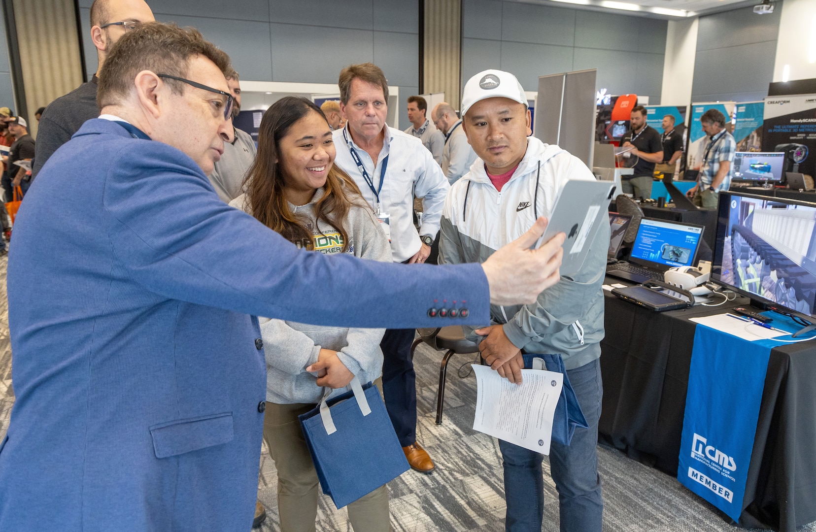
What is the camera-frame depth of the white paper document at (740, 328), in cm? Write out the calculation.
Edges: (689, 318), (790, 333)
Actual size across the line of sight ≈ 39.1 cm
Apparent size = √((790 − 689)² + (333 − 318)²) = 102 px
Focal length ≈ 530 px
Distance = focal length × actual size ÷ apparent size = 530 × 39.1 ÷ 102 = 203.2 cm
